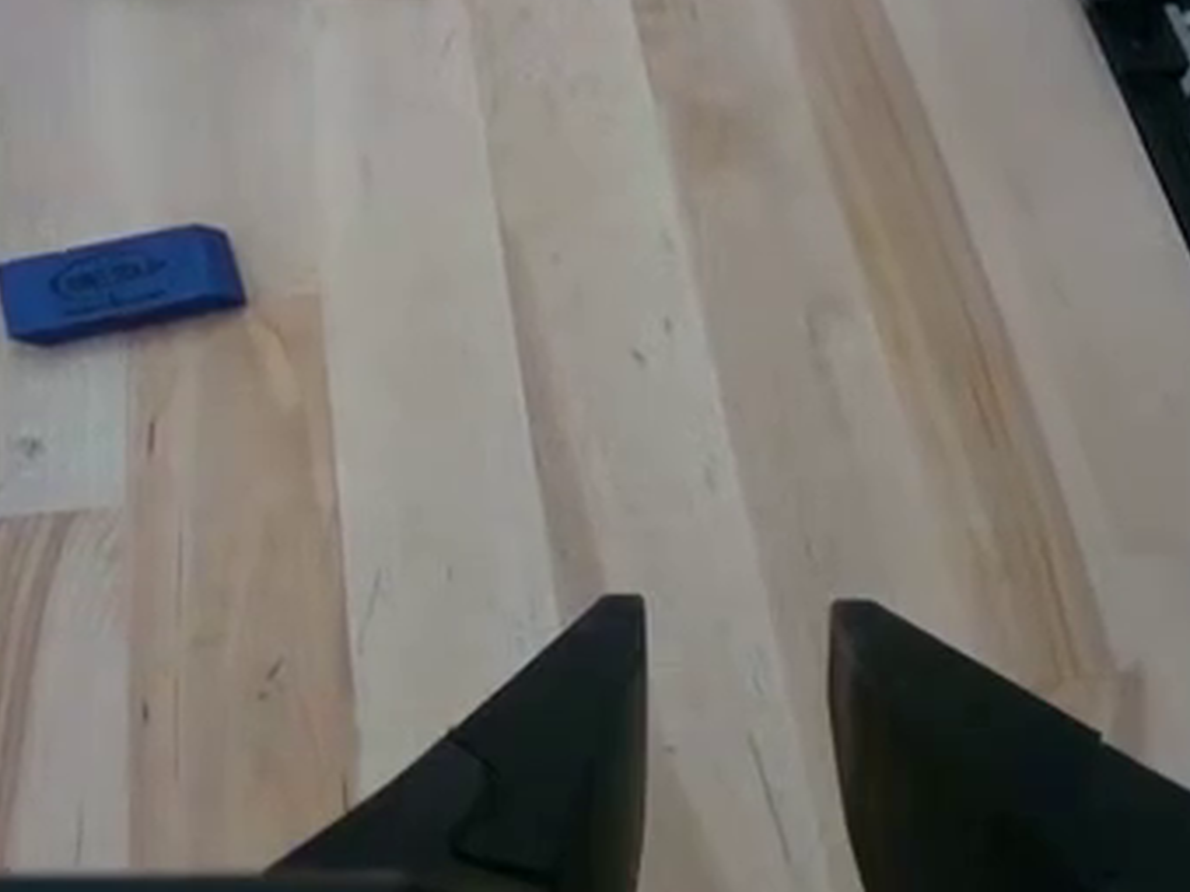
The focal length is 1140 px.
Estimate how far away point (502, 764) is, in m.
0.07
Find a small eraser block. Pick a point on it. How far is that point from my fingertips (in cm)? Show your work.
Where the fingertips would meet: pixel (740, 645), depth ≈ 11.0 cm
Small eraser block: pixel (148, 278), depth ≈ 25.0 cm
Forward = object depth - fingertip depth = 25.0 - 11.0 = 14.0 cm
Right of the fingertips ≈ -11.8 cm
Down from the fingertips ≈ -5.6 cm
Distance = √(forward² + right² + down²) = √(14.0² + (-11.8)² + (-5.6)²) = 19.1 cm
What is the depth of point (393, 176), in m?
0.28
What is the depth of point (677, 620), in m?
0.24
